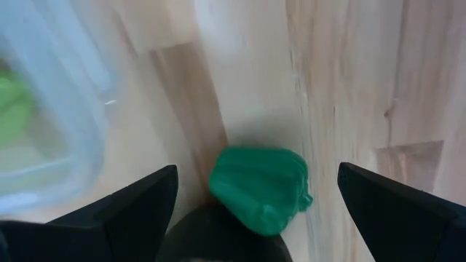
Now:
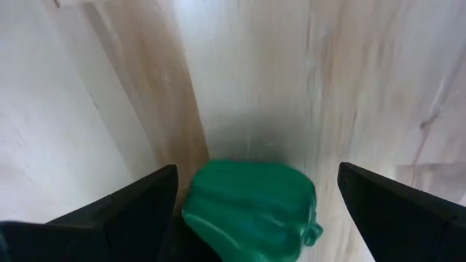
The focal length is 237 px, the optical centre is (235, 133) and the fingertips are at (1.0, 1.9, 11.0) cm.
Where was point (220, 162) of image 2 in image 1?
[236, 149]
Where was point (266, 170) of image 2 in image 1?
[271, 152]
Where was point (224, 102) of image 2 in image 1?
[239, 109]
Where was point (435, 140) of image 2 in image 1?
[398, 125]
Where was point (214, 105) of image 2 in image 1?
[233, 114]
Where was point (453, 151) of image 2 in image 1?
[416, 134]
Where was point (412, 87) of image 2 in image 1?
[370, 86]
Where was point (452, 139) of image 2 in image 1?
[412, 124]
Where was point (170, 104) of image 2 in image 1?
[202, 114]
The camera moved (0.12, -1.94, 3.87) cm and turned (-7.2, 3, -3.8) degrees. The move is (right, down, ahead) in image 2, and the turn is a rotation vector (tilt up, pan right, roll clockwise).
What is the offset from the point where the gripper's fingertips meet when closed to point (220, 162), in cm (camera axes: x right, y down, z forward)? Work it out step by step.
Match in image 1: (236, 149)
Lens distortion: small
With the camera's turn undone = (236, 149) rotated by (7.2, -3, 3.8) degrees = (224, 119)
Disparity in y = 119 - 162 = -43 px
Pixels from centre = 119 - 133 = -14 px
Depth = (focal length · move down - pixels from centre · move ahead) / disparity = (237 · (-1.94) - (-14) · 3.87) / (-43) = (-459.78 - (-54.18)) / (-43) = -405.6 / (-43) = 9.4 cm
Right of the camera = (x - centre x) · depth / focal length = (220 - 235) · 9.4 / 237 = -0.6 cm
Down from the camera = (y - centre y) · depth / focal length = (162 - 133) · 9.4 / 237 = 1.2 cm
From the fingertips = (right, down, depth) - fingertips = (-0.6, 1.2, 9.4) - (1.0, 1.9, 11.0) = (-1.6, -0.7, -1.6) cm
Is that point where the fingertips would close? maybe
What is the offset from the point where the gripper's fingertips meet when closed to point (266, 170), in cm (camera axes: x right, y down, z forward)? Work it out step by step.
Match in image 1: (271, 152)
Lens distortion: small
With the camera's turn undone = (271, 152) rotated by (7.2, -3, 3.8) degrees = (258, 124)
Disparity in y = 124 - 170 = -46 px
Pixels from centre = 124 - 133 = -9 px
Depth = (focal length · move down - pixels from centre · move ahead) / disparity = (237 · (-1.94) - (-9) · 3.87) / (-46) = (-459.78 - (-34.83)) / (-46) = -424.95 / (-46) = 9.2 cm
Right of the camera = (x - centre x) · depth / focal length = (266 - 235) · 9.2 / 237 = 1.2 cm
Down from the camera = (y - centre y) · depth / focal length = (170 - 133) · 9.2 / 237 = 1.4 cm
From the fingertips = (right, down, depth) - fingertips = (1.2, 1.4, 9.2) - (1.0, 1.9, 11.0) = (0.2, -0.5, -1.8) cm
Is that point where the fingertips would close? maybe
